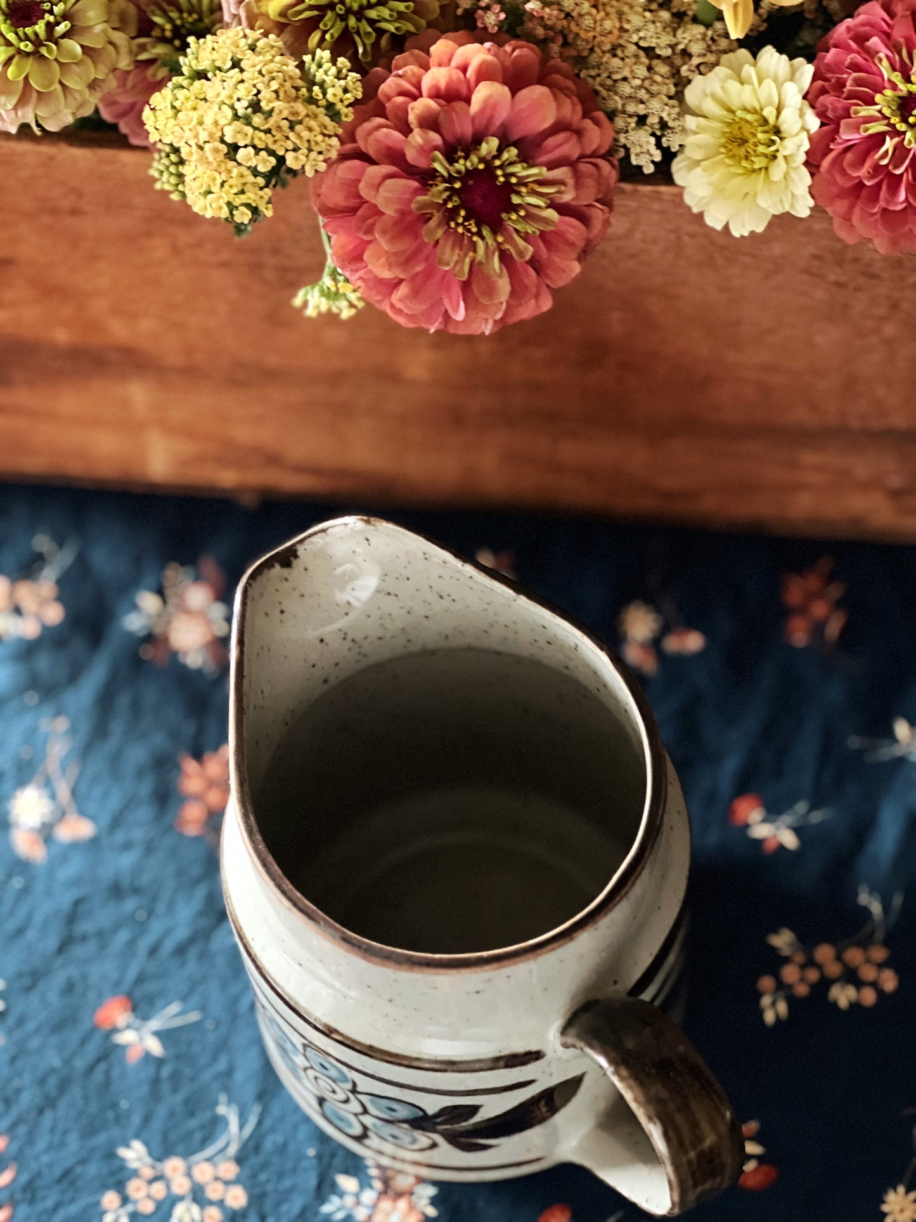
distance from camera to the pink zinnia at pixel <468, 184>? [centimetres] Somewhere near 53.7 cm.
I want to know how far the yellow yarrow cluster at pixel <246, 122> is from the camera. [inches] Somewhere near 20.9 in.
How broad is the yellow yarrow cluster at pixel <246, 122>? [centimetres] Approximately 5.9 cm.
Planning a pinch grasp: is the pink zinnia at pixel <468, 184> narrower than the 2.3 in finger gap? No.
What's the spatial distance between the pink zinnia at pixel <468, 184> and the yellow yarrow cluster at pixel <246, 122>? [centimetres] It's about 6.1 cm.
